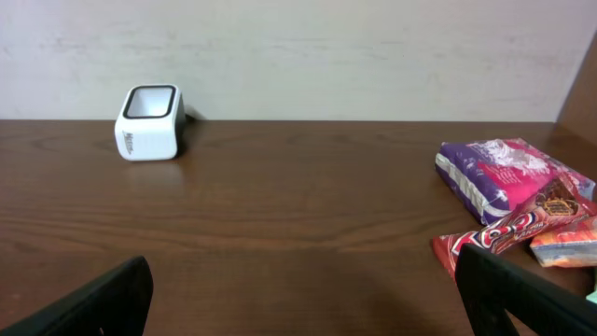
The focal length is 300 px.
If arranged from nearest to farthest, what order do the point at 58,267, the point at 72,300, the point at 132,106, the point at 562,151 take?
1. the point at 72,300
2. the point at 58,267
3. the point at 132,106
4. the point at 562,151

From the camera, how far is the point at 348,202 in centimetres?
39.6

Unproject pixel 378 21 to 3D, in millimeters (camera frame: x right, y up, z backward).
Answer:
(142, 250, -518)

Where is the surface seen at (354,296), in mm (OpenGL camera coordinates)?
(54, -119, -277)

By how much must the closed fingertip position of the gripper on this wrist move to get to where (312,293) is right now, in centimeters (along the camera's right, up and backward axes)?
(1.6, -8.2, -18.4)

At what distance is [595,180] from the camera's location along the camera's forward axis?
0.449 meters

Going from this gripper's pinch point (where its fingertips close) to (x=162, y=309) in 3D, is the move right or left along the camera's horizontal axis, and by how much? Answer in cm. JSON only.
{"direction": "left", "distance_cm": 11.7}

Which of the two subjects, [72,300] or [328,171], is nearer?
[72,300]

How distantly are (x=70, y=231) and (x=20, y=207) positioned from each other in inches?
3.85

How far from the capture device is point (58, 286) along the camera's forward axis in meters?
0.282

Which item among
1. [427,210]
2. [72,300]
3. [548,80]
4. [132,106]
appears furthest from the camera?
[548,80]

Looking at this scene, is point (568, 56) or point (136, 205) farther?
point (568, 56)

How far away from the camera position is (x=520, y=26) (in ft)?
1.727

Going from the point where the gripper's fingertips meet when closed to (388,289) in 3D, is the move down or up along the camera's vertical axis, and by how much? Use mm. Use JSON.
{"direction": "down", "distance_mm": 81}

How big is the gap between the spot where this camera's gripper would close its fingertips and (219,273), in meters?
0.227

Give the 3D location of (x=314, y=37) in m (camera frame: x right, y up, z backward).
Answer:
(0.034, 0.226, -0.531)

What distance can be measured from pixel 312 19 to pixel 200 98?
257 millimetres

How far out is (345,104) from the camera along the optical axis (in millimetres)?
598

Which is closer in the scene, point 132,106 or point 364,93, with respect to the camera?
point 132,106

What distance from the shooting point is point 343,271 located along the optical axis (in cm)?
30.1

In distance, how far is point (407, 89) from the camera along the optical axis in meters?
0.583

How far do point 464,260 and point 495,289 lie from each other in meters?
0.015

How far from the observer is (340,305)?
10.59 inches

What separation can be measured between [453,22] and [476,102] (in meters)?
0.167

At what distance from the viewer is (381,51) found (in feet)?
1.789

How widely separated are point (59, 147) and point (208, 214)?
0.338 meters

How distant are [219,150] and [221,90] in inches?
5.53
